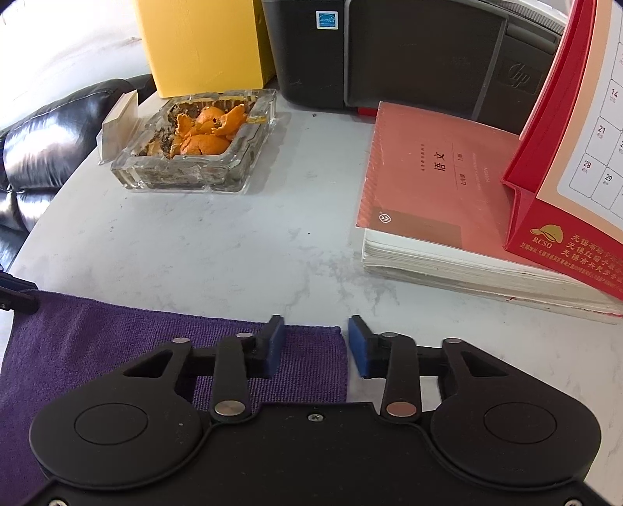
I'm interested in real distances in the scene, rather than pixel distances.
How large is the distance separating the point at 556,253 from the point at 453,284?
77 mm

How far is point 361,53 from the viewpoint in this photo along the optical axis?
0.708 ft

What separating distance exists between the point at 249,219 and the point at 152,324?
0.10m

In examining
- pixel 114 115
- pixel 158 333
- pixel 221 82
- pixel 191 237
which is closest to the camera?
pixel 158 333

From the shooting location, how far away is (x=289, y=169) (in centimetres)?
24.3

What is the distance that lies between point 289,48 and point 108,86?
18.75 inches

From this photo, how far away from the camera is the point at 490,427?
46 millimetres

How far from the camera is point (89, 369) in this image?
144 mm

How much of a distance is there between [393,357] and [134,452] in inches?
2.87

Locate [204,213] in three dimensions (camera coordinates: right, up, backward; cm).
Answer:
(-8.8, 3.5, -21.8)

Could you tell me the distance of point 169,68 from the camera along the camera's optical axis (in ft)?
1.02

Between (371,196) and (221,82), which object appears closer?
(371,196)

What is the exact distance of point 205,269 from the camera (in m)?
0.19

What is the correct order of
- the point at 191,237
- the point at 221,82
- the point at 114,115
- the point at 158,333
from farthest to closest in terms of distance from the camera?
the point at 221,82 > the point at 114,115 > the point at 191,237 > the point at 158,333

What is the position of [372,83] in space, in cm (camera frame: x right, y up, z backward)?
(5.6, 16.9, -24.2)

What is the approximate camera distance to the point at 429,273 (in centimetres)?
16.2

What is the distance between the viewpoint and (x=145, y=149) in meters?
0.24

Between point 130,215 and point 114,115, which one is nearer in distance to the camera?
point 130,215

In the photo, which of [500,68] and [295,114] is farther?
[295,114]

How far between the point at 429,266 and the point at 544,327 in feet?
0.36

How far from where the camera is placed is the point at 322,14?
7.51 inches

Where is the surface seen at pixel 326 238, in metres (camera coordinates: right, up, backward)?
(0.008, 0.013, -0.202)

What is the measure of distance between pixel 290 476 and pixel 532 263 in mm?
188
